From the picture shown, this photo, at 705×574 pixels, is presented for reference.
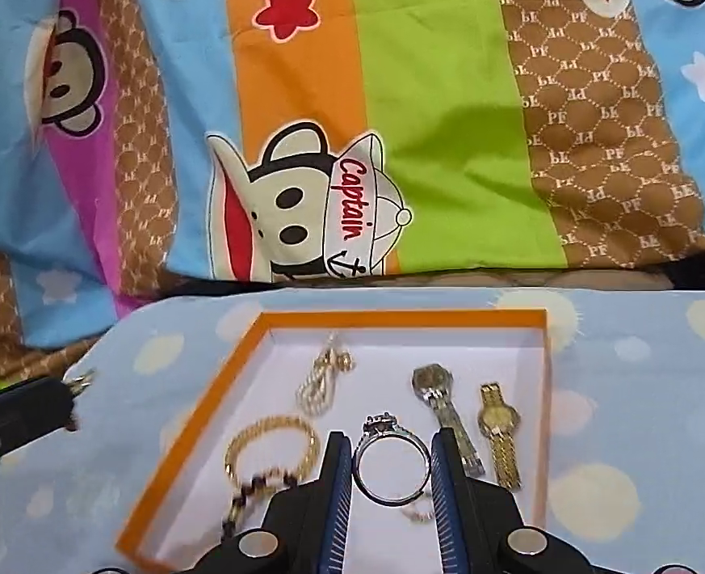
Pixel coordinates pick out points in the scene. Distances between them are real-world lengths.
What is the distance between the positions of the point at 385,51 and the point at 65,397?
427 mm

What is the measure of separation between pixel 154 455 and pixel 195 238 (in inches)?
11.10

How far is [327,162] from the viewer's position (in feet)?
1.617

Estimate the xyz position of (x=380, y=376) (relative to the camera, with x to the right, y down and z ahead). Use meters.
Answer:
(0.018, 0.059, 0.326)

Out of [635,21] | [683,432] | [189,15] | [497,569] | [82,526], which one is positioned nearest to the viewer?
[497,569]

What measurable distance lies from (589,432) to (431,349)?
12.3 cm

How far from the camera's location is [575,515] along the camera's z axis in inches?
8.10

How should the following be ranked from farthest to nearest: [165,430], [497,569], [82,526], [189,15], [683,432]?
[189,15], [165,430], [82,526], [683,432], [497,569]

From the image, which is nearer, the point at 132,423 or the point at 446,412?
the point at 446,412

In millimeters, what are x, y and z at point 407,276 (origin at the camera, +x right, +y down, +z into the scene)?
(51, -10, 467)

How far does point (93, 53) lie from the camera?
58.0 centimetres

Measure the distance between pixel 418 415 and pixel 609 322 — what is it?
0.482 feet

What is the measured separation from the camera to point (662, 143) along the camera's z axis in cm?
37.7

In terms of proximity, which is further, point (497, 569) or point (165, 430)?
point (165, 430)

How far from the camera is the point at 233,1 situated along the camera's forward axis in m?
0.469

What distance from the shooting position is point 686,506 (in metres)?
0.186

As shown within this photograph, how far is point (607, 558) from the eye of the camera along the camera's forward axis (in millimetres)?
182

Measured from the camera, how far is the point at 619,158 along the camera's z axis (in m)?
0.396

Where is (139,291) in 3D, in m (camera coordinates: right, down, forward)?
(-0.268, 0.002, 0.589)

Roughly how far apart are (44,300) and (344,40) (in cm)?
49.9

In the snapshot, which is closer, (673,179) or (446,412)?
(446,412)

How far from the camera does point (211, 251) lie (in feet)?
1.740

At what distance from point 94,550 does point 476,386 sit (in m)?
0.268
